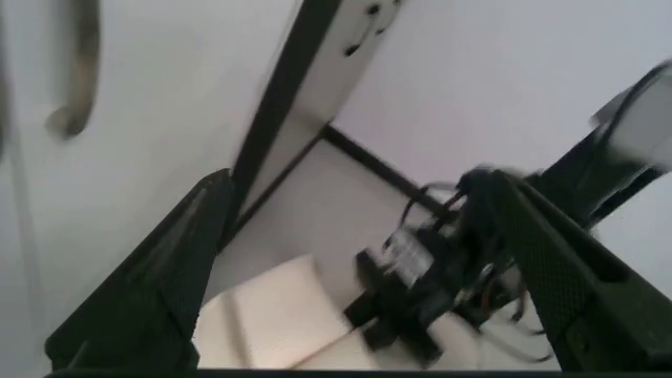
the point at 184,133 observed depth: 348 mm
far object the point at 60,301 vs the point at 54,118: The point at 60,301
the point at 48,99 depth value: 185 mm
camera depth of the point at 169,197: 381 mm
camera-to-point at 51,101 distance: 188 mm
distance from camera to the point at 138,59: 241 mm
